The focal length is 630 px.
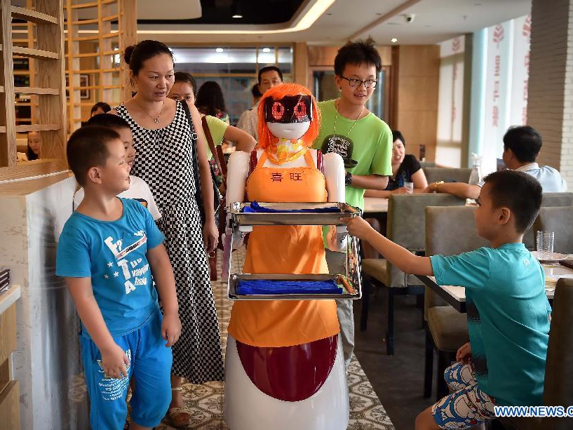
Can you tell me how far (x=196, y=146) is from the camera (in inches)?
96.9

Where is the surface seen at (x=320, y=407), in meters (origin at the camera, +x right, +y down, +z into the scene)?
(0.11, 0.64, 2.12)

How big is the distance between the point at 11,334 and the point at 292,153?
1.00 metres

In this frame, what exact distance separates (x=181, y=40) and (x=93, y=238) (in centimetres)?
1357

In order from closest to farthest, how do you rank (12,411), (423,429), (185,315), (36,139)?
(12,411) → (423,429) → (185,315) → (36,139)

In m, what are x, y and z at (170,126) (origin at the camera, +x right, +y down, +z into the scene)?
(-0.42, -0.32, 2.32)

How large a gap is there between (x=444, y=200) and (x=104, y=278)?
2.36 m

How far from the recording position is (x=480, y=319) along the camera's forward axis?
194 centimetres

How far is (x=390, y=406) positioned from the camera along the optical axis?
2988 millimetres

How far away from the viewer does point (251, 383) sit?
2141mm

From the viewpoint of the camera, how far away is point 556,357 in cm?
166

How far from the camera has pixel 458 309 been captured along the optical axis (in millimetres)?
2166

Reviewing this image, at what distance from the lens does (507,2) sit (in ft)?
27.3

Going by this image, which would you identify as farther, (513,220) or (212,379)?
(212,379)

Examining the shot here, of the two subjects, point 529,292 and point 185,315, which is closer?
point 529,292

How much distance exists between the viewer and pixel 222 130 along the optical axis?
2.87 meters

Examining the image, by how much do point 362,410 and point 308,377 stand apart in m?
0.90

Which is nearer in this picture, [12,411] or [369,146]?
[12,411]

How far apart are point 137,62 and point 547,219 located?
2.05 meters

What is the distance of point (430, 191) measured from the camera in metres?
4.09

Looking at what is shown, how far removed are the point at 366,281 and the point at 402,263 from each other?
7.22ft

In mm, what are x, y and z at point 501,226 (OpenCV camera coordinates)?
(647, 34, 1905)

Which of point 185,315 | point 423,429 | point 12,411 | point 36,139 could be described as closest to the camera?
point 12,411
